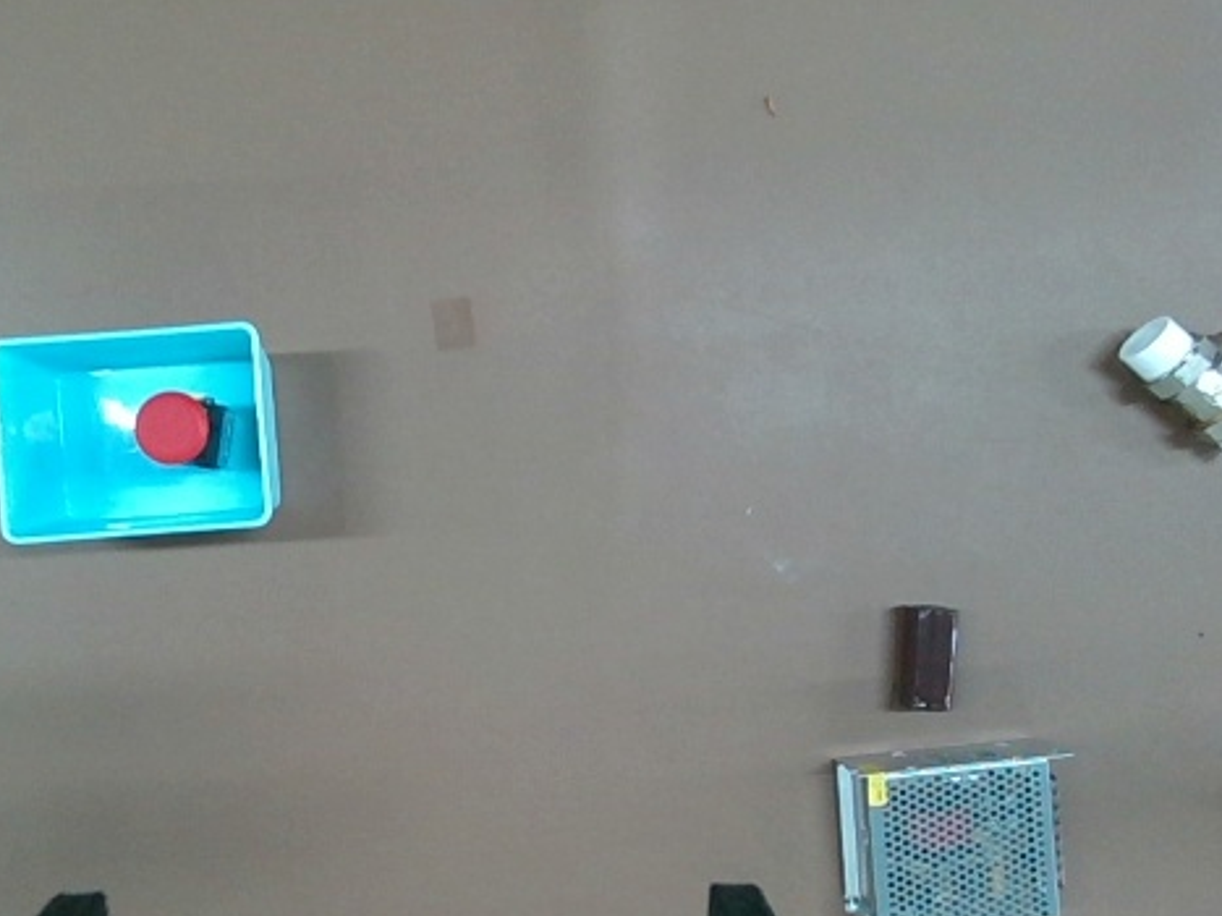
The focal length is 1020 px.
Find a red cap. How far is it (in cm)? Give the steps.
Location: (171, 427)
Endpoints: (137, 429), (210, 429)
Apparent size = 210 − 137 = 73 px
Real size ≈ 3.7 cm
Distance = focal length × real size / apparent size = 1020 × 3.7 / 73 = 51.7 cm
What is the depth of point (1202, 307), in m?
0.615
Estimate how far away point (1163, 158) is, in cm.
61.1
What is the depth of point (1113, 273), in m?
0.613
